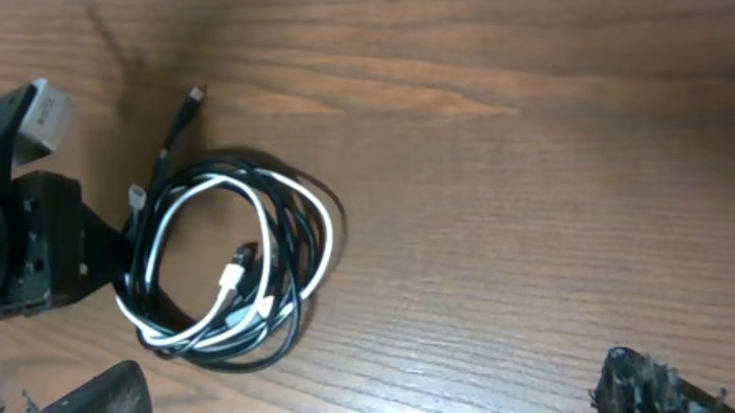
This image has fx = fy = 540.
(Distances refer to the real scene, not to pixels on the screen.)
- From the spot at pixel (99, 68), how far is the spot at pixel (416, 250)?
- Straight line: 28.9 centimeters.
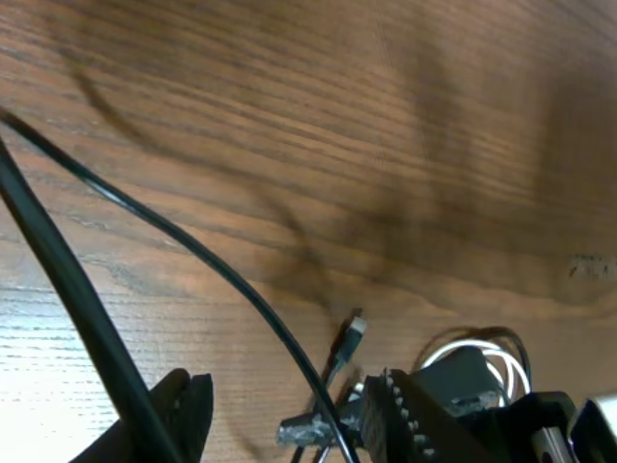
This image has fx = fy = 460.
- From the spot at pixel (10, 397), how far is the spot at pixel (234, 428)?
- Straight line: 10.7 centimeters.
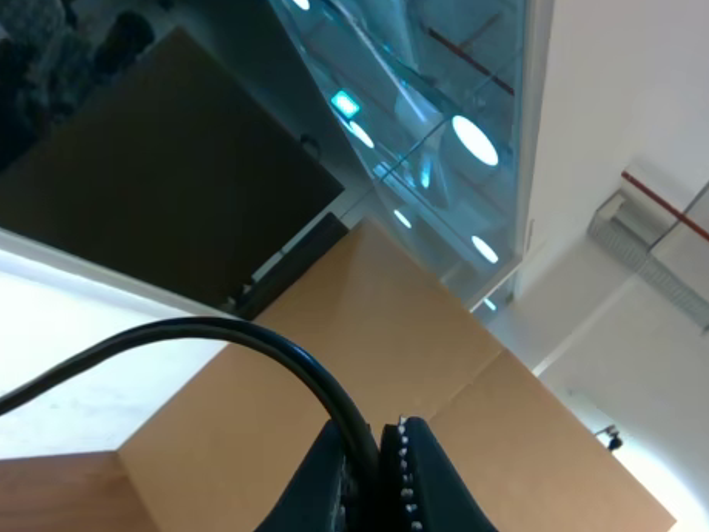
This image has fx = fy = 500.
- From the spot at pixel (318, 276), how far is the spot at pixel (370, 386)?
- Straight line: 26.0 centimeters.
